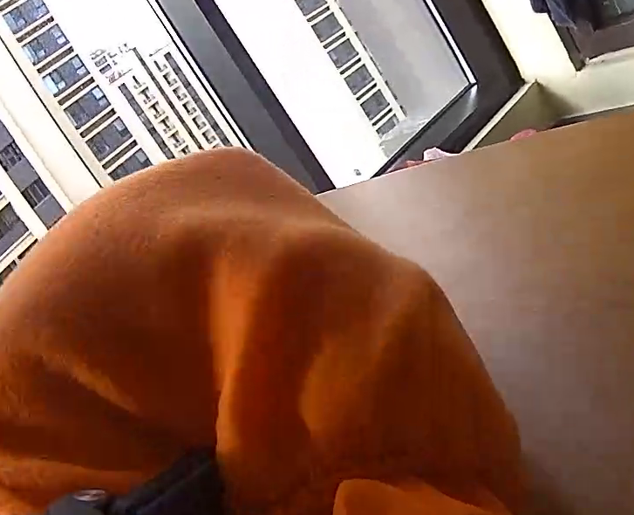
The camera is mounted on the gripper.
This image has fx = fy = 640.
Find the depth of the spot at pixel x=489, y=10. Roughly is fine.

1.7 m

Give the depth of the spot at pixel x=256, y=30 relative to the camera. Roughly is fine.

1.4 m

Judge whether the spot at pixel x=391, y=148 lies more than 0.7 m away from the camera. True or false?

True

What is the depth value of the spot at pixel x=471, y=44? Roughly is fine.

1.7 m

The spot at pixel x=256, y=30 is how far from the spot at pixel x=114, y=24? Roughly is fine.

0.3 m

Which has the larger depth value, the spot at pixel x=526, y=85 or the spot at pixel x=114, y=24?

The spot at pixel x=526, y=85

